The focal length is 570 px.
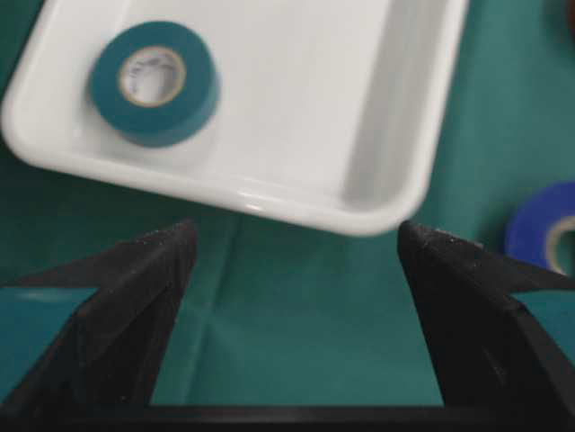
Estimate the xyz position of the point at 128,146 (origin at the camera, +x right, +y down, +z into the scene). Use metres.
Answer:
(-0.088, -0.038, 0.331)

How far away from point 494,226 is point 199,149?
0.546 ft

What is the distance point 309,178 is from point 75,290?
0.728 ft

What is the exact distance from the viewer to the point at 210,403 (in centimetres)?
28.9

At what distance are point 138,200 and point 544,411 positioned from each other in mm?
268

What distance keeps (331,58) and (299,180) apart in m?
0.077

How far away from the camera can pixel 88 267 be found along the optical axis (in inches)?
4.61

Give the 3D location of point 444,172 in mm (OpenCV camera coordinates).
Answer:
(89, -21, 310)

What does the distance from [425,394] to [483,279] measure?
0.189 meters

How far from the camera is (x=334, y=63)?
13.17 inches

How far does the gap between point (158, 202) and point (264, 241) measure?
6.5cm

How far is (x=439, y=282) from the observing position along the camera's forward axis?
13.1 cm

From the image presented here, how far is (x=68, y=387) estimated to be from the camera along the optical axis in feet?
0.296

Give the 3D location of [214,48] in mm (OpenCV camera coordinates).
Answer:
(-39, -99, 345)

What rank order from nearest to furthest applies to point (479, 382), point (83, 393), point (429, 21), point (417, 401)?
point (83, 393) < point (479, 382) < point (417, 401) < point (429, 21)

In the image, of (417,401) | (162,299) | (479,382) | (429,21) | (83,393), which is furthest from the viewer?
(429,21)

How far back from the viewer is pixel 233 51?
1.124ft

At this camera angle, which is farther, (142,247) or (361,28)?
(361,28)

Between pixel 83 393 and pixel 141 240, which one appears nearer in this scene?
pixel 83 393

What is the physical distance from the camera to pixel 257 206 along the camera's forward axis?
274 mm

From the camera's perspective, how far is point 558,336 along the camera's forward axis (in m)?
0.089

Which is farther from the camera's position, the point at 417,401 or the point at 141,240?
the point at 417,401

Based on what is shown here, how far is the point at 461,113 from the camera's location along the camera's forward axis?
0.318 metres
